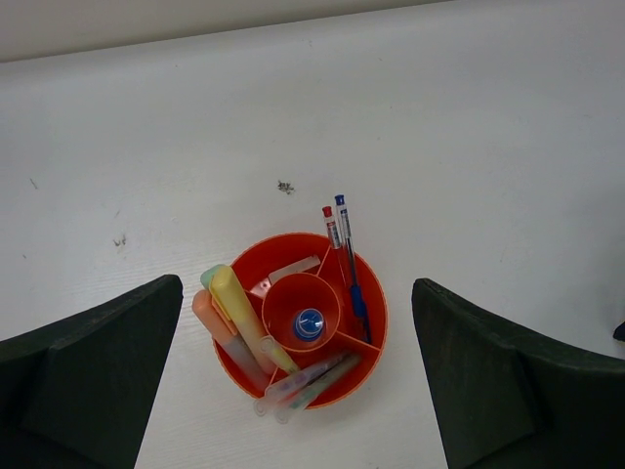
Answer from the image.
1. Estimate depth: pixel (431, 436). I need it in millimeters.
381
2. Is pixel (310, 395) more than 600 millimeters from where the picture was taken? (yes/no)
No.
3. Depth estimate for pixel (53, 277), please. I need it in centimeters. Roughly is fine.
41
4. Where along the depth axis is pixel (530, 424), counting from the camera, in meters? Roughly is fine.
0.07
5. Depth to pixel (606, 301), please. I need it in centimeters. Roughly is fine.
44
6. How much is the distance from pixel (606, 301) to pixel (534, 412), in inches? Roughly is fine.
19
